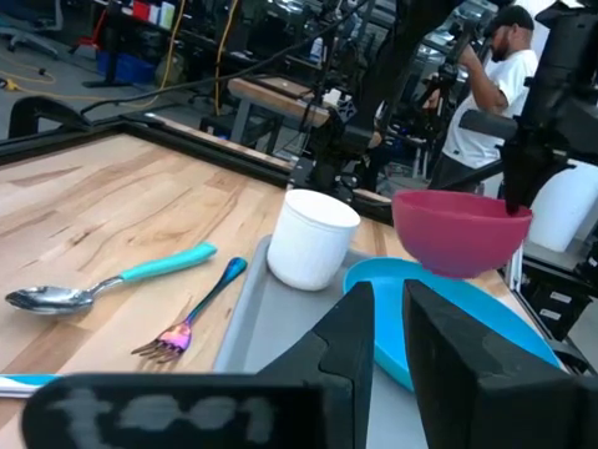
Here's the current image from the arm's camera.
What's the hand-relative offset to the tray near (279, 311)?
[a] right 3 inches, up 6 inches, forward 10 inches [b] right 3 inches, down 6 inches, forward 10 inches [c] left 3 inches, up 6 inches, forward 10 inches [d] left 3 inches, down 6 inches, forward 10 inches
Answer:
[d]
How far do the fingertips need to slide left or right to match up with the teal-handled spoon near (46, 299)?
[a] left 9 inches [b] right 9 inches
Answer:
[a]
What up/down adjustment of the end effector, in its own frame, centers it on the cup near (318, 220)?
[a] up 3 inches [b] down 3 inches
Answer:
[b]
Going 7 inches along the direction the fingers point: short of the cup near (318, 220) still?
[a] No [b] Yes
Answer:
[b]
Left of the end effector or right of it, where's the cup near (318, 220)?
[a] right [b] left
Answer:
[b]
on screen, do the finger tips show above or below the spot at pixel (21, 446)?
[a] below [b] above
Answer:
[b]
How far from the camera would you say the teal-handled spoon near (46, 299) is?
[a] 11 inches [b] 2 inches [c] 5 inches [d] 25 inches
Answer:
[a]
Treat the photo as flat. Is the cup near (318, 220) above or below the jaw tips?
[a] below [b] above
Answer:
[b]
